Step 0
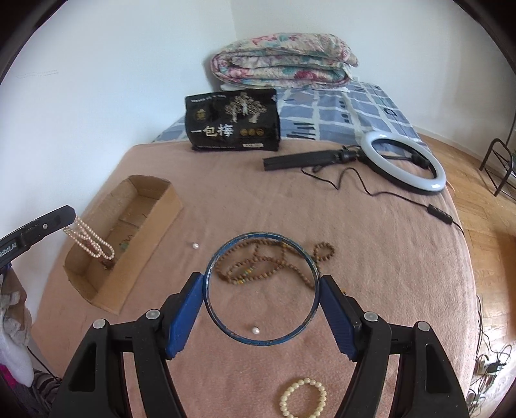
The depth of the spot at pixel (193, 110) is four hundred eighteen millimetres.
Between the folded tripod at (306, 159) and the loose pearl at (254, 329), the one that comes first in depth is the loose pearl.
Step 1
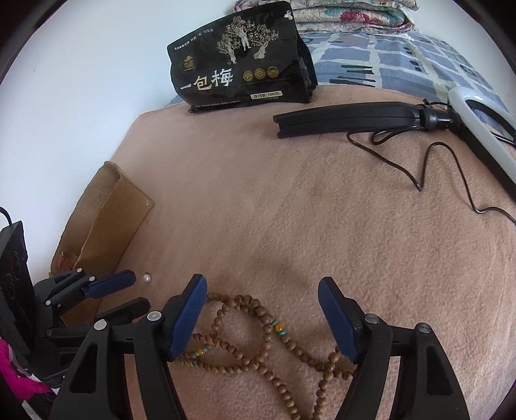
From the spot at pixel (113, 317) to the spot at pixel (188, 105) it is four hundred ten millimetres.
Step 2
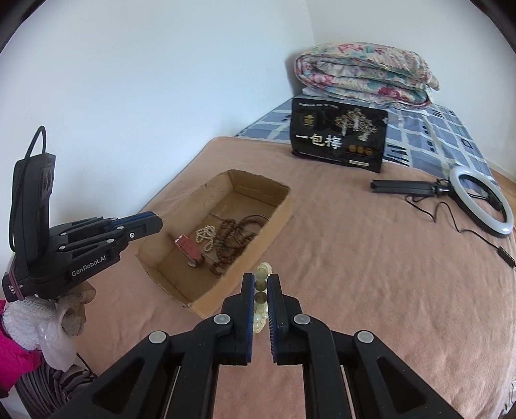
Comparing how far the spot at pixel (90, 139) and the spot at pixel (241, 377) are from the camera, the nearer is the spot at pixel (241, 377).
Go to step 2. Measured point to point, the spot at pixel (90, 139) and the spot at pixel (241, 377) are five hundred fifty millimetres apart.
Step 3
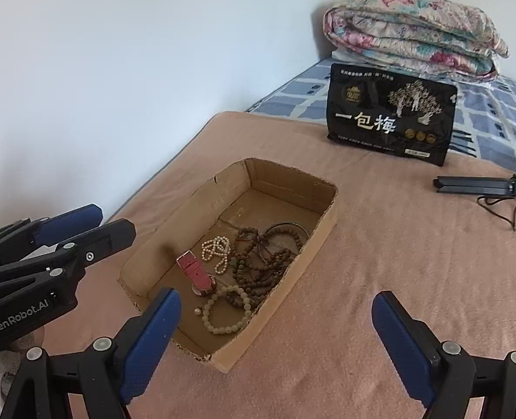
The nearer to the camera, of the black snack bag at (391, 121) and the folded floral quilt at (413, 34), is the black snack bag.
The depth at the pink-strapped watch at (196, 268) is two hundred seventy-eight millimetres.
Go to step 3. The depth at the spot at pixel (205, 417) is two hundred twelve millimetres.
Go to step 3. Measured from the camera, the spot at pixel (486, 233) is two hundred eighty-five millimetres away.
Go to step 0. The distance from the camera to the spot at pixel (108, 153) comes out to four hundred eighty-four millimetres.
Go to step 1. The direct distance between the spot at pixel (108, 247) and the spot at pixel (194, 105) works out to two hundred seventy-six millimetres.
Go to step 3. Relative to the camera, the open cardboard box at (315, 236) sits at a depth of two hundred ninety-one millimetres.
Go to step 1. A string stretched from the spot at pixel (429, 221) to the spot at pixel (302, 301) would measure one hundred nineteen millimetres.
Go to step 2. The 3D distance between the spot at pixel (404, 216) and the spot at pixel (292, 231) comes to two hundred twenty-nine millimetres.
